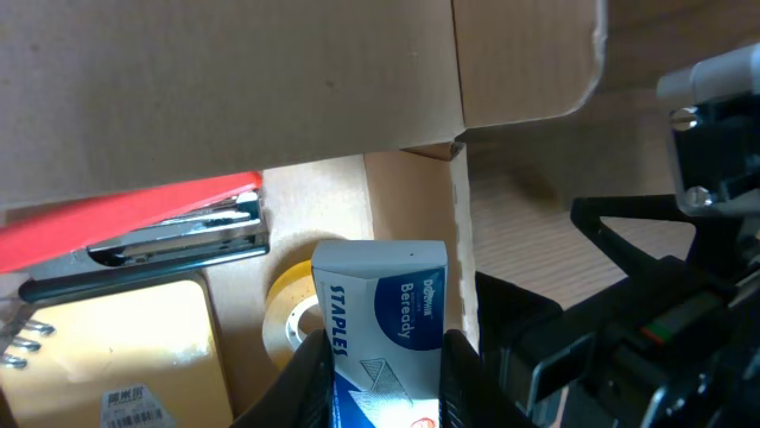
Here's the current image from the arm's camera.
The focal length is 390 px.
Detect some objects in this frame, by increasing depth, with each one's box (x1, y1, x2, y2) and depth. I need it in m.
cardboard box: [0, 0, 604, 208]; 0.071 m
red and black stapler: [0, 172, 270, 303]; 0.153 m
yellow spiral notebook: [0, 281, 233, 428]; 0.168 m
yellow tape roll: [262, 260, 318, 369]; 0.176 m

